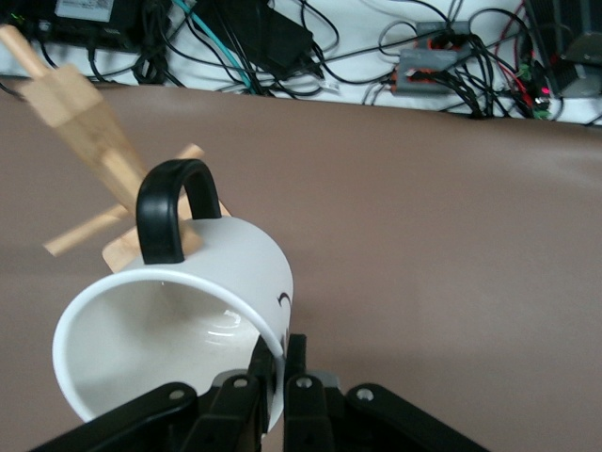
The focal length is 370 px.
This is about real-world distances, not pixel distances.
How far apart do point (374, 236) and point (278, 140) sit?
0.199 meters

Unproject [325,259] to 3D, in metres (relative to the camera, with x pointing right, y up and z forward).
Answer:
(0.030, -0.040, 0.501)

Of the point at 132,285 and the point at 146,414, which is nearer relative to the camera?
the point at 146,414

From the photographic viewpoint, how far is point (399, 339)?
0.481 meters

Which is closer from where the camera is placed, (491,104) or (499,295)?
(499,295)

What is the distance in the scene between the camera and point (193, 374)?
0.197 meters

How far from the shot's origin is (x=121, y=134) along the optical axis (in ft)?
0.640

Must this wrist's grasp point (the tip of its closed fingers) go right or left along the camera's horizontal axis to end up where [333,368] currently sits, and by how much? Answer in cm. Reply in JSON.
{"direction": "right", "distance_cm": 4.8}

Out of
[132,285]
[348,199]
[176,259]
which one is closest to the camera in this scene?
[176,259]

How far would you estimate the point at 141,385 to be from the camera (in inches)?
7.06

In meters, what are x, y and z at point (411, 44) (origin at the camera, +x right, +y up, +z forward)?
(0.181, 0.312, 0.611)

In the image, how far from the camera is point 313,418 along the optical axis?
9.3 centimetres

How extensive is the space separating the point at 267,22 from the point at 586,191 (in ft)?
1.870

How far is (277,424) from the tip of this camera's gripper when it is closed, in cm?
31.8

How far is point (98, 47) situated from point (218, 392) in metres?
0.615

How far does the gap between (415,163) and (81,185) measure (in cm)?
47.8

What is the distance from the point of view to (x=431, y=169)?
21.86 inches

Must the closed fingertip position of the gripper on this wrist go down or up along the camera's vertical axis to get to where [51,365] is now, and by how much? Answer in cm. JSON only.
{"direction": "down", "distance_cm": 9.9}

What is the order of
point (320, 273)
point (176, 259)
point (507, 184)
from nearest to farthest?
point (176, 259), point (320, 273), point (507, 184)

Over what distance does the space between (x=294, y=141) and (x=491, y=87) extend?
341mm

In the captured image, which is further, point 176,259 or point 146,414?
point 176,259

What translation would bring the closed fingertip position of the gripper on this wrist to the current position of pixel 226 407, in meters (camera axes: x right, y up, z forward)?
(-0.012, 0.012, -0.062)

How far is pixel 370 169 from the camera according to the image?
0.545m

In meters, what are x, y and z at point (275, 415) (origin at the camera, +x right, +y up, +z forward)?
(-0.011, -0.073, 0.142)

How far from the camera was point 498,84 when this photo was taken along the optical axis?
2.004ft

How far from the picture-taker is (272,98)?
1.831 feet

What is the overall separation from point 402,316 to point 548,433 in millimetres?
237
